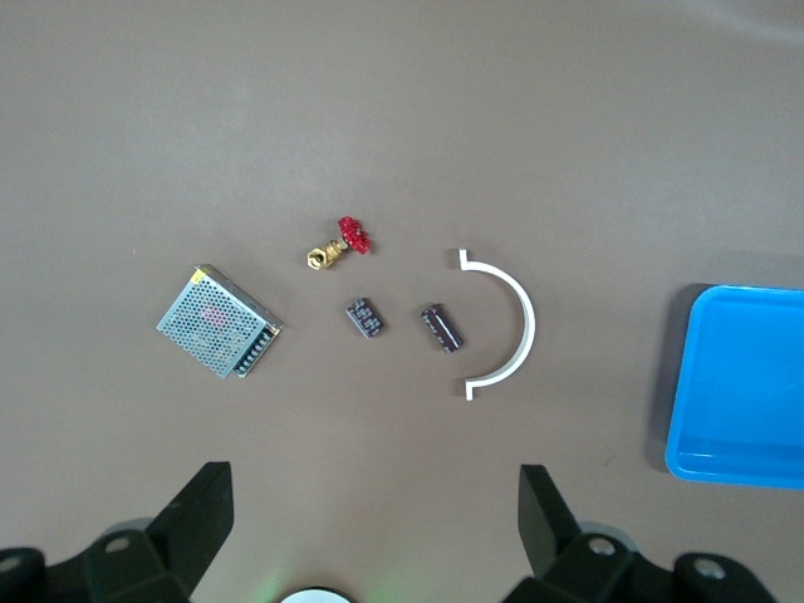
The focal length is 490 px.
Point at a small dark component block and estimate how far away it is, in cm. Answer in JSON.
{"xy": [434, 314], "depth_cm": 61.9}
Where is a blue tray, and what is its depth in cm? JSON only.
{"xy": [738, 411], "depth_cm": 65.5}
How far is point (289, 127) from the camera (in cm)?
60.9
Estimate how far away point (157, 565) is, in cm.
9.5
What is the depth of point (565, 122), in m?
0.599
